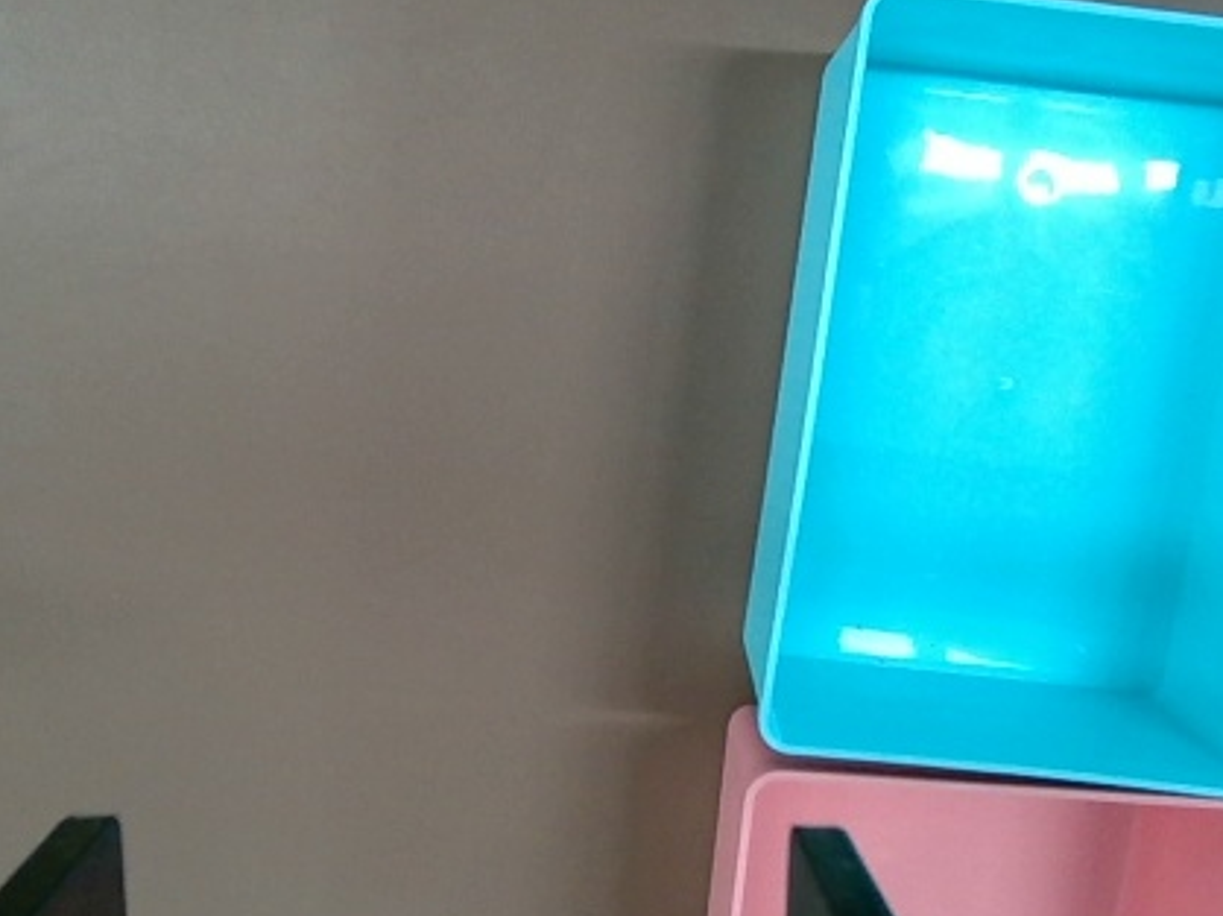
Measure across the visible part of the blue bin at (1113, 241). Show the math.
Actual size ≈ 32.3 cm
Edge pixels: (1044, 774), (1153, 12)
Size in pixels = √((1153 − 1044)² + (774 − 12)²) = 770 px
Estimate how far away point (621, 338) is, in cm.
56.5
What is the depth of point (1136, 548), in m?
0.582
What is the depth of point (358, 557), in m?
0.581
